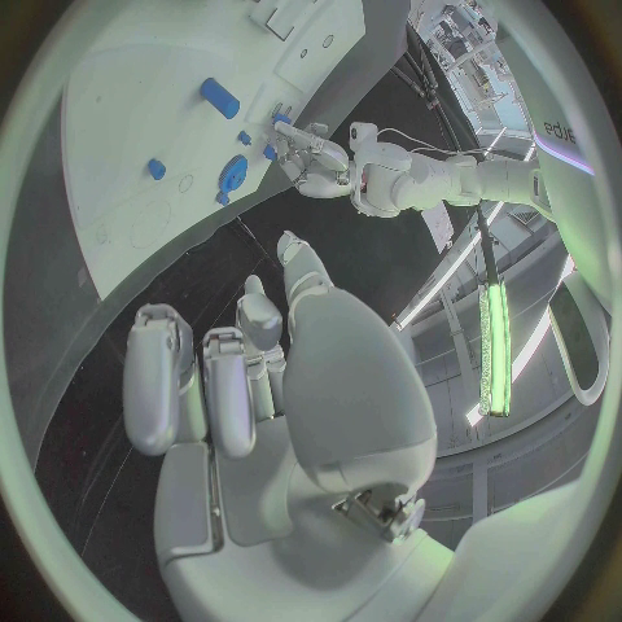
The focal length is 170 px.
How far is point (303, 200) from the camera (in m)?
0.914
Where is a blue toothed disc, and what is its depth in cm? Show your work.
Position in the image: (233, 174)
Endpoints: (224, 192), (243, 155)
Size in the image = sqrt((243 - 224)^2 + (192 - 155)^2) = 42 px
True size: about 6.0 cm
Distance = focal length * true size / size in the image = 170 * 6.0 / 42 = 24.3 cm
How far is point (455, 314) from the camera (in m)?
1.920
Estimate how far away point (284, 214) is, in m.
0.956
